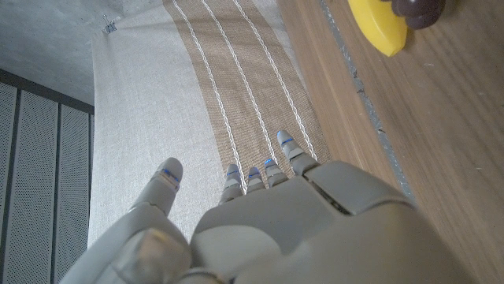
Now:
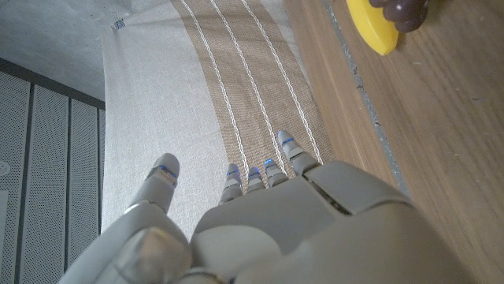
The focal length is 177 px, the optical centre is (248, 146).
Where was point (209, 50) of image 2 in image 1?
[203, 54]
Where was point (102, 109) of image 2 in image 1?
[93, 115]
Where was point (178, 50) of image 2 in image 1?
[171, 54]
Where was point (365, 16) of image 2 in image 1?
[368, 12]
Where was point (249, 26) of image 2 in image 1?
[243, 30]
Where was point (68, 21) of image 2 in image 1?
[57, 25]
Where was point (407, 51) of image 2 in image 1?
[417, 52]
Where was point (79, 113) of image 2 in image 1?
[70, 119]
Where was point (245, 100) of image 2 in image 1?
[240, 105]
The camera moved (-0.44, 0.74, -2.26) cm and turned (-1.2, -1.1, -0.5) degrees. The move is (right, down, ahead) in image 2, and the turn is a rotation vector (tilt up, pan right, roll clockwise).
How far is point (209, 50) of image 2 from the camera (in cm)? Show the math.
Same point in image 1: (203, 54)
Lens distortion: small, but non-square pixels can throw off triangulation
Depth ≈ 70.2 cm
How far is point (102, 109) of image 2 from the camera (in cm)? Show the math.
Same point in image 1: (93, 115)
Lens distortion: small
Without the rotation = (93, 115) rotated by (1.2, 1.1, 0.5) degrees = (99, 110)
Parallax in x = 99 − 102 = -3 px, too small to triangulate
Depth ≈ 147.3 cm
